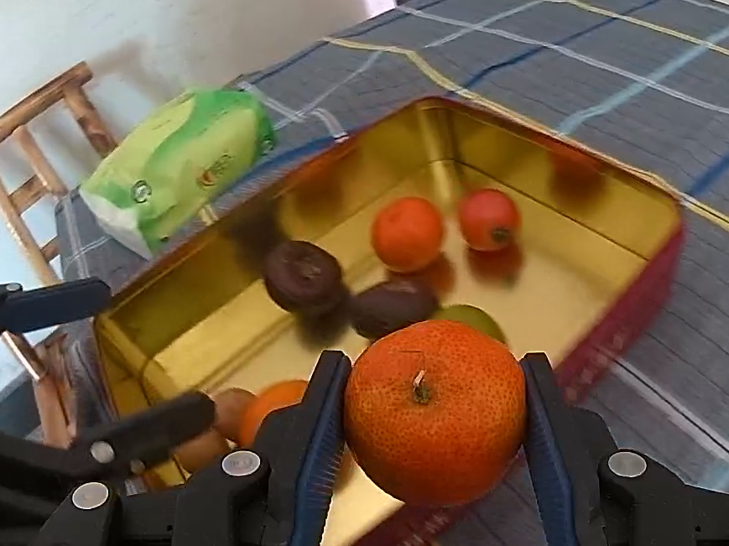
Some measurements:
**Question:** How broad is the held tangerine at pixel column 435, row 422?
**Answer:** approximately 37 mm

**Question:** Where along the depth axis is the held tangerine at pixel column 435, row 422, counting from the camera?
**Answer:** approximately 94 mm

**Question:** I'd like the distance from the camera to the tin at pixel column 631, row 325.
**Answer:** approximately 200 mm

